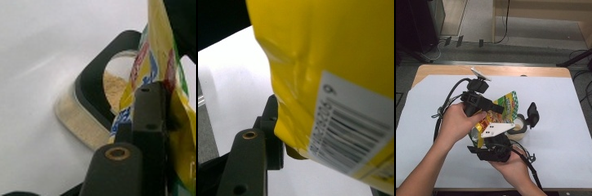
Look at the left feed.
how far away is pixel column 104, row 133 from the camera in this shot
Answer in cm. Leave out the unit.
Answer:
26.9
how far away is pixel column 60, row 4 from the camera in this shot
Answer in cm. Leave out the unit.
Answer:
30.7
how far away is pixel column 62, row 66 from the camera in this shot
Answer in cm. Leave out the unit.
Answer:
29.1
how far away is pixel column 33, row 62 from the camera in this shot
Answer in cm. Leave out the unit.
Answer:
28.3
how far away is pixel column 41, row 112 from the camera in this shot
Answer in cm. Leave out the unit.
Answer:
27.4
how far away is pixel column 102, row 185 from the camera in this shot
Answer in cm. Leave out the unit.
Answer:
6.3
